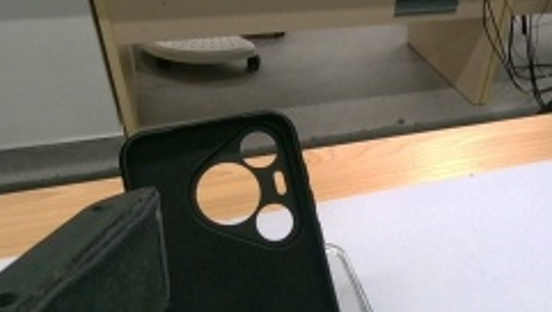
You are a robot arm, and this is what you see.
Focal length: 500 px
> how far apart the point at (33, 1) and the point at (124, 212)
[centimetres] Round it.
130 cm.
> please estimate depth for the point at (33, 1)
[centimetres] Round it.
122 cm.
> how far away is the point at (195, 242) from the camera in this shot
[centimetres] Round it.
23 cm.
